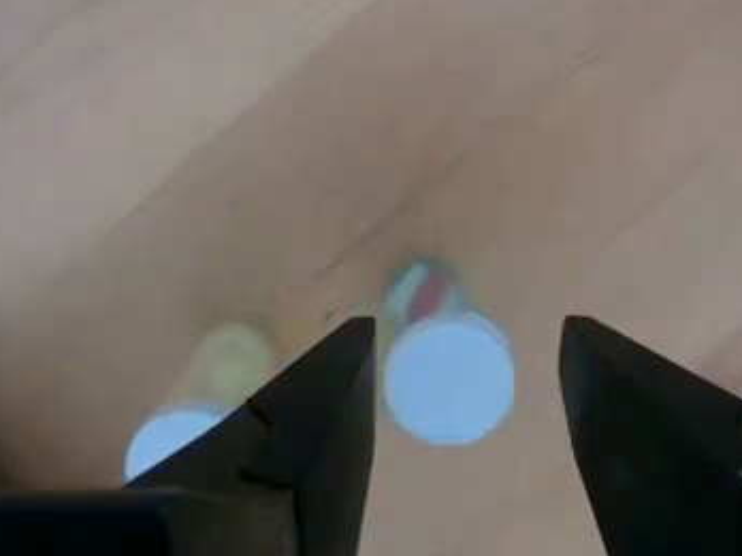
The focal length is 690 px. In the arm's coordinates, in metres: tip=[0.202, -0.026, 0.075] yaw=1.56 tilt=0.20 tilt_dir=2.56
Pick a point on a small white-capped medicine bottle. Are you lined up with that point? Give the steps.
Small white-capped medicine bottle: at (446, 378)
Spot straight below the gripper: (434, 301)
Error right in the image: about 0.002 m
Error up in the image: about -0.015 m
Image right, in the arm's axes = (cos(yaw), sin(yaw)) = (cos(1.56), sin(1.56)) = (0.011, 1.000)
Image up, in the arm's axes = (-sin(yaw), cos(yaw)) = (-1.000, 0.011)
Move = error right * image right + error up * image up = 0.002 * (0.011, 1.000) + (-0.015) * (-1.000, 0.011) = (0.015, 0.002) m
Goal = tip + move = (0.202, -0.026) + (0.015, 0.002) = (0.217, -0.024) m
Length of the move = sqrt(0.015^2 + 0.002^2) = 0.015 m
Lined up (within 0.02 m)? 0.015 < 0.02, so yes
